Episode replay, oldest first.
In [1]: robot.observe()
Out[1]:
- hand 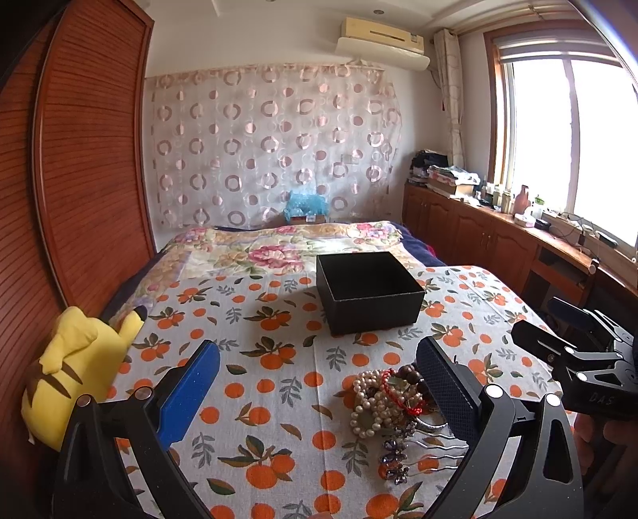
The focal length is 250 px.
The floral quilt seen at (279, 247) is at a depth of 128.9 cm.
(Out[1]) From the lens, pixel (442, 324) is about 32.6 cm away.
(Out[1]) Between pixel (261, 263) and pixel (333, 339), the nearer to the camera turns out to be pixel (333, 339).
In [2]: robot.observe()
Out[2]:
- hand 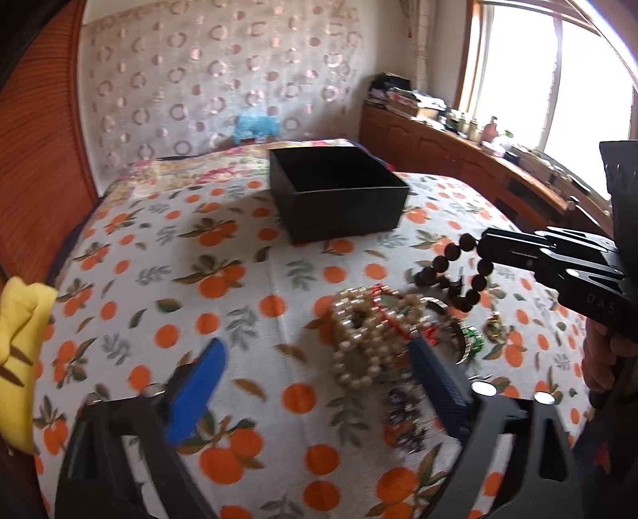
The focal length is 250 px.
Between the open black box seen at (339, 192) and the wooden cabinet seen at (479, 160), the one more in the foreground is the open black box.
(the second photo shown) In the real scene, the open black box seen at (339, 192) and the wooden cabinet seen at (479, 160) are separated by 136.1 cm, point to point.
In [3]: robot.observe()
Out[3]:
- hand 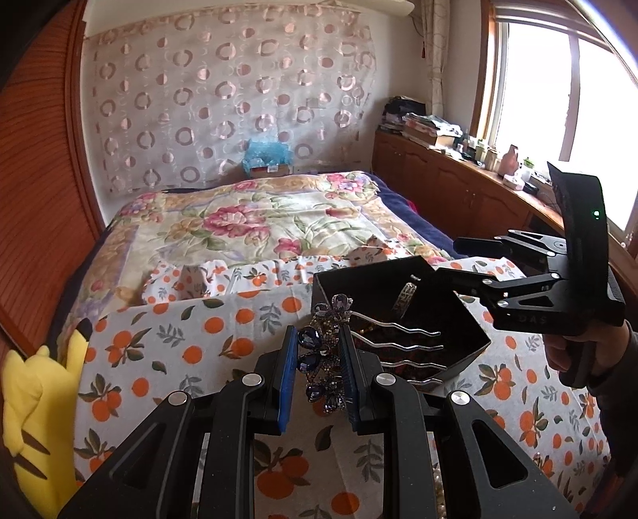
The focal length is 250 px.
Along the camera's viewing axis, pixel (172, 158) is 148.7 cm out.
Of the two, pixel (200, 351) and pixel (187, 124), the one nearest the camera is pixel (200, 351).
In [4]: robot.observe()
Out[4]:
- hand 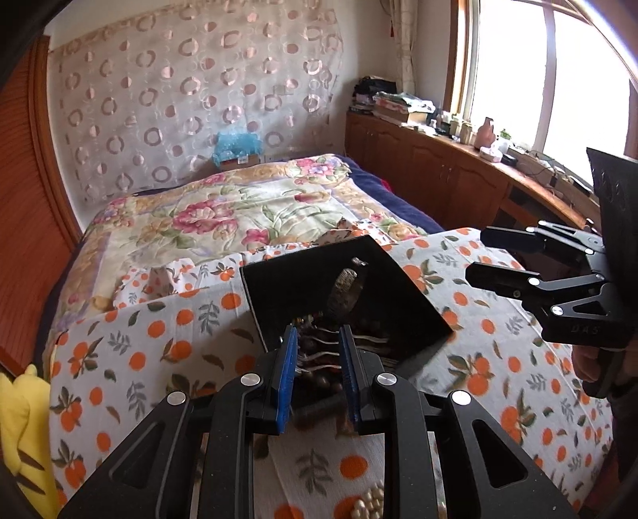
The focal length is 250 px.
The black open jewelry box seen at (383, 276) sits 22.1 cm from the camera.
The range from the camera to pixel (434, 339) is 16.1 cm.
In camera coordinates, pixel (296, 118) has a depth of 169.4 cm.
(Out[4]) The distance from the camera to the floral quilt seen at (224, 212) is 90.9 cm.
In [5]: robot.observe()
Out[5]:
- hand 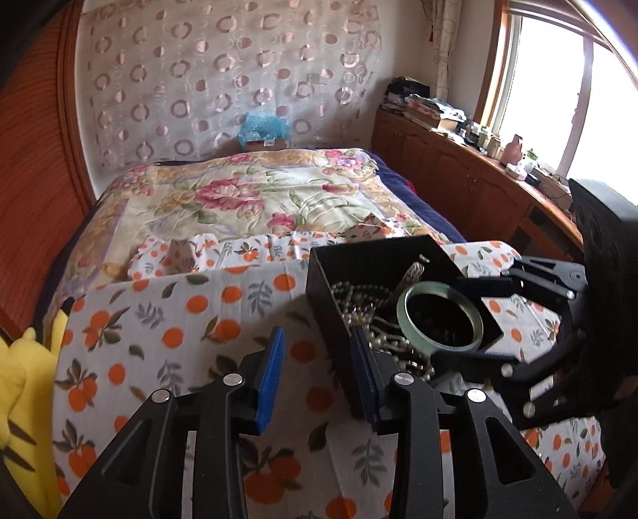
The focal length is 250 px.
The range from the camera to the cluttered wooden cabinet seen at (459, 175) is 125.3 cm.
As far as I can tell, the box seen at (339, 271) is 21.7 cm from the camera.
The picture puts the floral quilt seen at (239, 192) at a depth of 89.8 cm.
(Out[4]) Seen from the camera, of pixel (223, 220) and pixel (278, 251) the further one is pixel (223, 220).
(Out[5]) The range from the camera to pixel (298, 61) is 131.1 cm.
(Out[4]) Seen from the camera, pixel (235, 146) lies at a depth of 161.4 cm.
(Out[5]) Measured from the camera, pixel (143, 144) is 131.4 cm away.
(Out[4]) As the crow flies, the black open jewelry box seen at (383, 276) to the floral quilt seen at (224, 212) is 85.0 cm.
